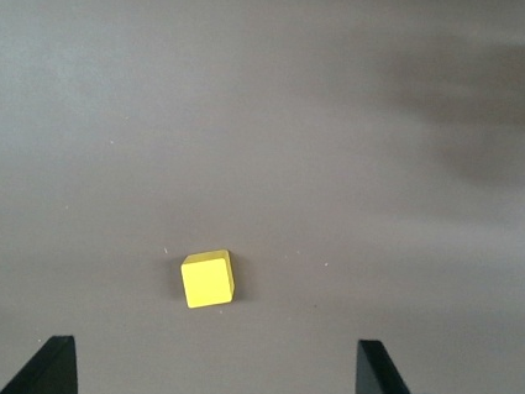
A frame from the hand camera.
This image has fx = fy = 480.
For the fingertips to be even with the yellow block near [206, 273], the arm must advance 34.6 cm.
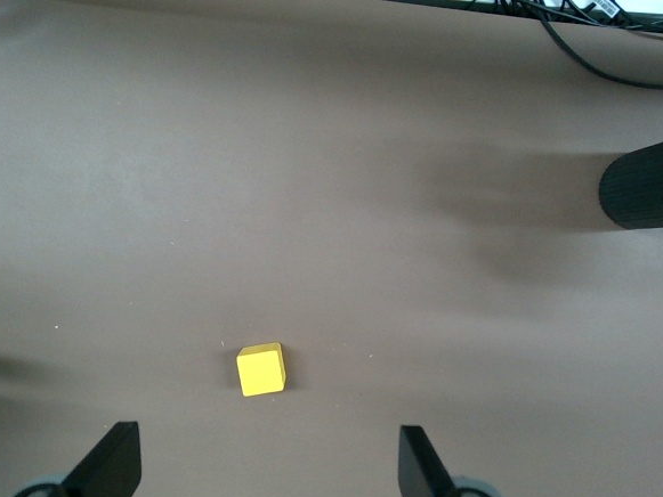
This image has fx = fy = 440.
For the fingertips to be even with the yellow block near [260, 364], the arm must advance 34.6 cm.
